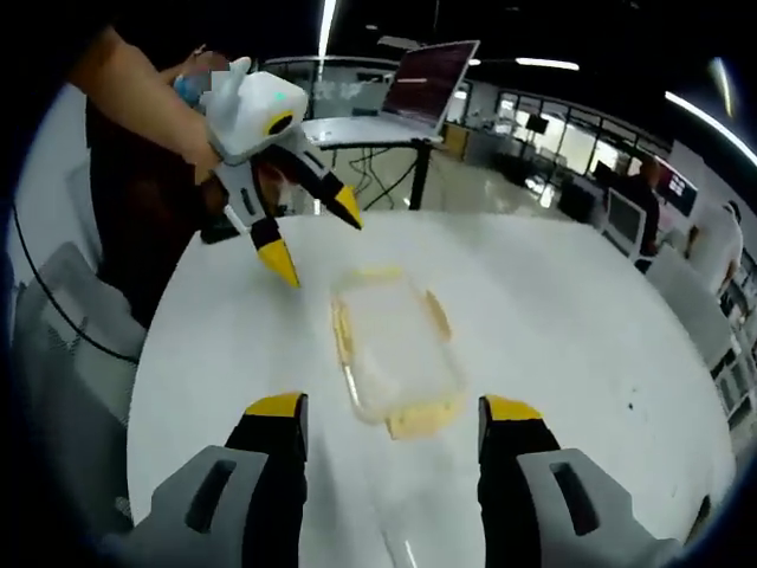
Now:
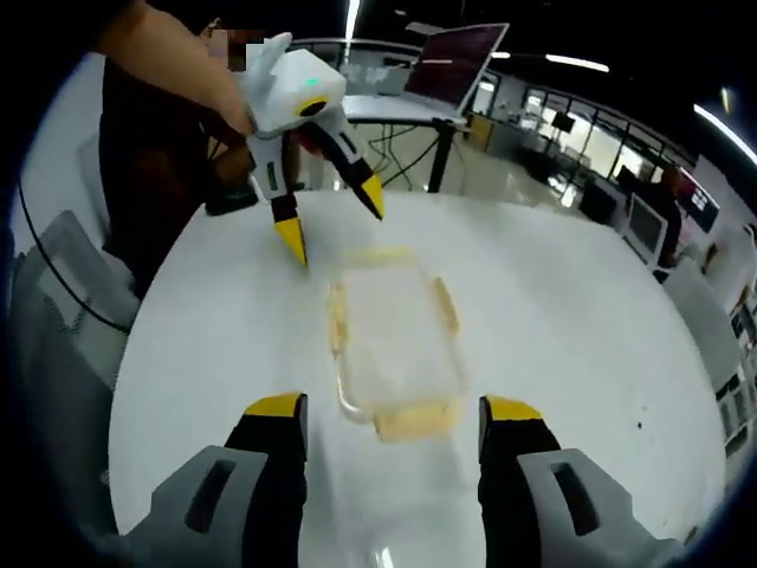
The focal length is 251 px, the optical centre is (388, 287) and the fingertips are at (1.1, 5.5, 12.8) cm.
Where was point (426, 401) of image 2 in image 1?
[429, 401]
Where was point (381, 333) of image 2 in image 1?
[381, 344]
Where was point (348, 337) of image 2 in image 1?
[354, 350]
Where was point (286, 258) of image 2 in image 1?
[274, 283]
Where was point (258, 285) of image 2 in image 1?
[253, 310]
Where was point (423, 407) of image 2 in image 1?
[428, 406]
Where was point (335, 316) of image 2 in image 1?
[341, 332]
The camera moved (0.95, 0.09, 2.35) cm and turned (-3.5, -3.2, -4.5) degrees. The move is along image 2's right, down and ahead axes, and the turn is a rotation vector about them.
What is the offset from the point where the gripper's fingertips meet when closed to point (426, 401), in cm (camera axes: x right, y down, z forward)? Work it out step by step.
Match in image 1: (429, 401)
Lens distortion: too large to triangulate
Estimated depth ~ 18.2 cm
Right of the camera ~ 3.0 cm
Down from the camera ~ 9.0 cm
From the fingertips = (right, down, depth) - fingertips = (3.0, 9.0, 18.2) - (1.1, 5.5, 12.8) = (1.9, 3.5, 5.4) cm
If I closed now, would that point be between the fingertips? no
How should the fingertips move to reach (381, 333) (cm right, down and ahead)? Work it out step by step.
Match in image 1: (381, 344)
Lens distortion: small
Without the rotation = (381, 344) rotated by (3.5, 3.2, 4.5) degrees = (391, 328)
Disparity in x = 391 - 381 = 10 px
Pixels from centre = 391 - 388 = 3 px
Depth = (focal length * move right - pixels from centre * move ahead) / disparity = (251 * 0.95 - 3 * 2.35) / 10 = (238.45 - 7.05) / 10 = 231.4 / 10 = 23.1 cm
Right of the camera = (x - centre x) * depth / focal length = (381 - 388) * 23.1 / 251 = -0.6 cm
Down from the camera = (y - centre y) * depth / focal length = (333 - 287) * 23.1 / 251 = 4.2 cm
From the fingertips = (right, down, depth) - fingertips = (-0.6, 4.2, 23.1) - (1.1, 5.5, 12.8) = (-1.7, -1.3, 10.3) cm
If I closed now, would that point be between the fingertips? no
